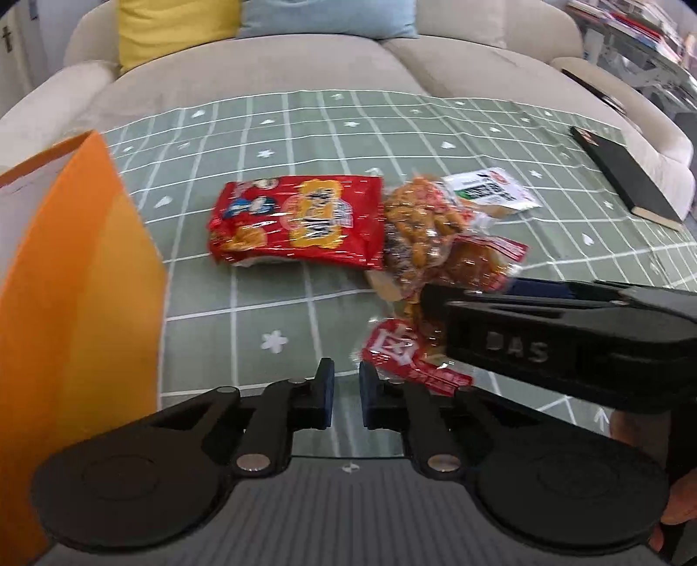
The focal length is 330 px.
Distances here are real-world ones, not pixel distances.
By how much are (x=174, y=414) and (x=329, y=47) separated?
675mm

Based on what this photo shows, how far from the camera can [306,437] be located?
149 mm

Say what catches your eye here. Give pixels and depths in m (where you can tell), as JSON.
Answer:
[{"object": "dark red braised-meat pack", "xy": [475, 261], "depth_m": 0.196}, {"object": "red snack bag", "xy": [296, 217], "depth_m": 0.200}, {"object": "white spicy-strip pack", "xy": [492, 189], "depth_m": 0.259}, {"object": "black book", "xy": [623, 178]}, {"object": "orange paper bag", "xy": [87, 283], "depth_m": 0.103}]

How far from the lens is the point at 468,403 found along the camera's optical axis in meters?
0.085

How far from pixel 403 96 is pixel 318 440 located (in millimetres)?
443

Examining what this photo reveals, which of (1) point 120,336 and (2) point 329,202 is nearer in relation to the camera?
(1) point 120,336

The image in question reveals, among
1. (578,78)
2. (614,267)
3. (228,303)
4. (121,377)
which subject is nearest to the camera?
(121,377)

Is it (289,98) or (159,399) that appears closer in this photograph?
(159,399)

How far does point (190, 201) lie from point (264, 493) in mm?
256

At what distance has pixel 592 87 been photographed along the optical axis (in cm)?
62.3

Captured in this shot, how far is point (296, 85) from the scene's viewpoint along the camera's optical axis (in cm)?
40.1

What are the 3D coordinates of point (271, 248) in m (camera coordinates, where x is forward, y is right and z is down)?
(0.187, -0.046, -0.025)

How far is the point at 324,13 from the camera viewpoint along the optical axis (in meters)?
0.559

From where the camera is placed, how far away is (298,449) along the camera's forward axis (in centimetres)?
14.6

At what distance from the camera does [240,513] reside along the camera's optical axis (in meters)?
0.045

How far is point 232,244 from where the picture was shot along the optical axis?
0.189 m

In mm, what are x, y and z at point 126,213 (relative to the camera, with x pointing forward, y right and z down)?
(142, -121, -42)

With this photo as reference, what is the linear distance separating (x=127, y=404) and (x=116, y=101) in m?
0.583
